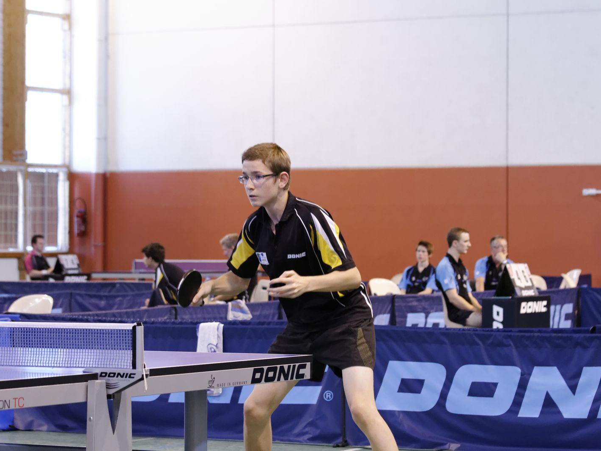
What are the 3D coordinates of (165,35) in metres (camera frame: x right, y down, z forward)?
(-2.83, -3.99, 34.12)

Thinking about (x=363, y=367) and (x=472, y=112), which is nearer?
(x=363, y=367)

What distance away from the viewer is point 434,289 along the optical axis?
73.4 feet

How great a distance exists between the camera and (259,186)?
681 cm

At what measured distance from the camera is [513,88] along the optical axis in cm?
3049

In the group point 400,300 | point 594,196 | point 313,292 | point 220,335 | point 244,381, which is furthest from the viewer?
point 594,196

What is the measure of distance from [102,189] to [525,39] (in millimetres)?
9917

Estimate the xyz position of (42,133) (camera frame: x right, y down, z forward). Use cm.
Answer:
(-555, -199, 3496)

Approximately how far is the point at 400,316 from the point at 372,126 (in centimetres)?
1243

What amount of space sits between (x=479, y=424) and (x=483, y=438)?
10 cm

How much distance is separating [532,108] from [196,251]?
793cm

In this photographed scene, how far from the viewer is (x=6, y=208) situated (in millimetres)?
33608

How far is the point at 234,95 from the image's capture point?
3321 centimetres

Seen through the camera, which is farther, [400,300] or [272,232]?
[400,300]

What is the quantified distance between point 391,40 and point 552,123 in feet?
11.9

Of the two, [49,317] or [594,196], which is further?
[594,196]

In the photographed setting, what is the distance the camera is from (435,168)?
102 ft

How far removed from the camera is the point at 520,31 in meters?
30.5

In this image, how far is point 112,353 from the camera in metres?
5.48

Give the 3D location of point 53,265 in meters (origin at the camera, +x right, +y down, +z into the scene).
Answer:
(-5.29, 0.85, 34.75)

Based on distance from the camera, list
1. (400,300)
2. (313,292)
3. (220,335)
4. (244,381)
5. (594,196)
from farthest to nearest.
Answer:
(594,196), (400,300), (220,335), (313,292), (244,381)

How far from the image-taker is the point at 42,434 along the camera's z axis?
12907 millimetres

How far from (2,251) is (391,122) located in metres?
8.54
